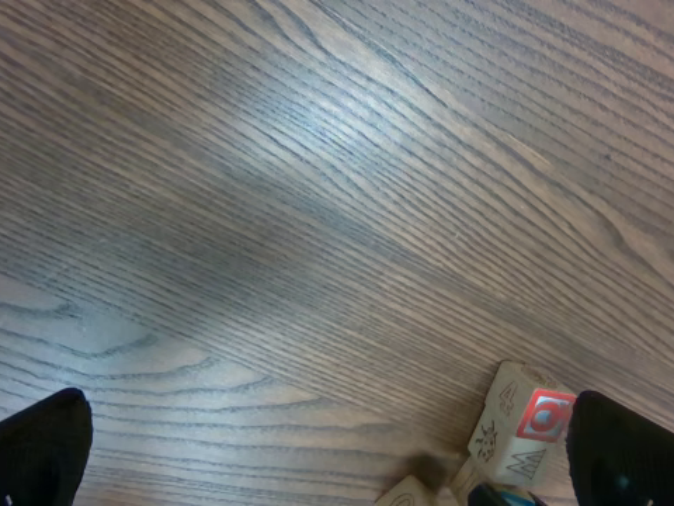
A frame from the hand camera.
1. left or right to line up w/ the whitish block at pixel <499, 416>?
right
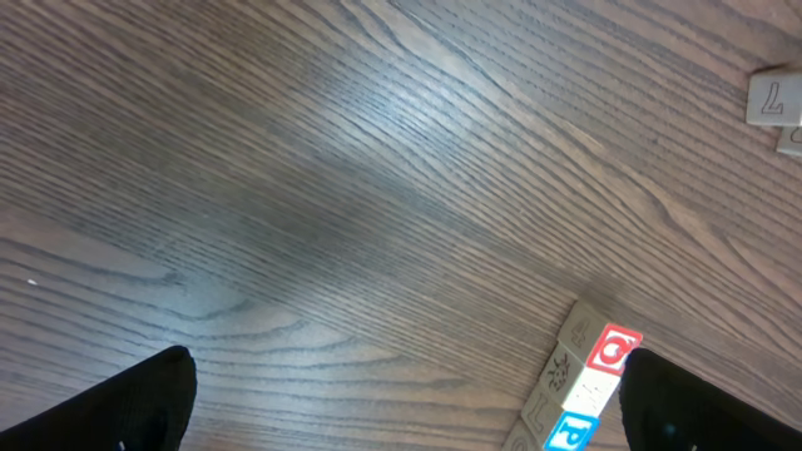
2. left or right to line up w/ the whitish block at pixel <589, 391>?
right
